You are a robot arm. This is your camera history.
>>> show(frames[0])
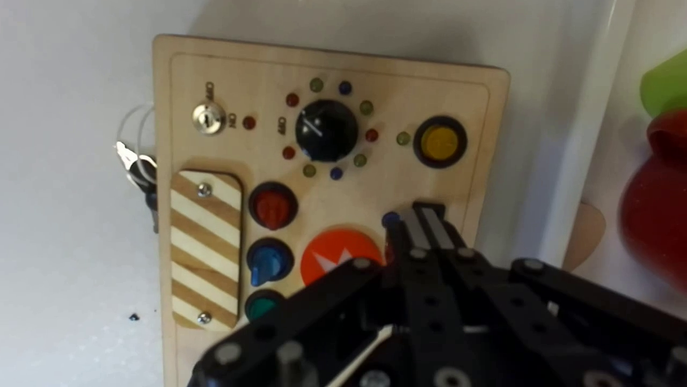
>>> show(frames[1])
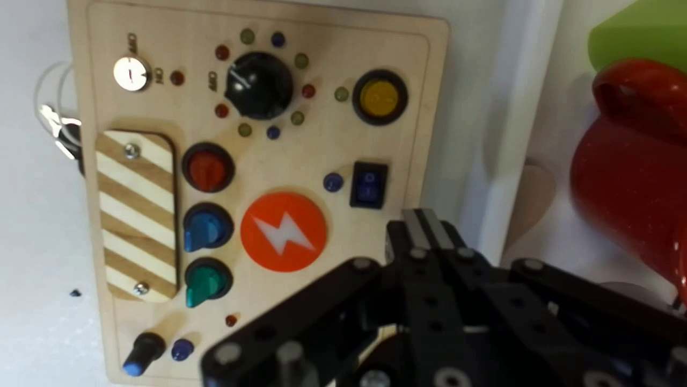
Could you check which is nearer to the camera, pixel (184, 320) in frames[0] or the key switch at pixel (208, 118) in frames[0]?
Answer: the key switch at pixel (208, 118) in frames[0]
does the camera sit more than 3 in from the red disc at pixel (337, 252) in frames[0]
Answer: yes
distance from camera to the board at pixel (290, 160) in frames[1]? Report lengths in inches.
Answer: 6.8 in
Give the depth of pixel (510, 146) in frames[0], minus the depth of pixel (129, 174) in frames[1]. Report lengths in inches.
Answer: 1.2 in
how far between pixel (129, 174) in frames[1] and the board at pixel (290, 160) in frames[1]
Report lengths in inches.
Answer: 2.7 in
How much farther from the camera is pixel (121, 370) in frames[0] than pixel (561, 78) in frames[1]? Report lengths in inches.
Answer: 2.4 in
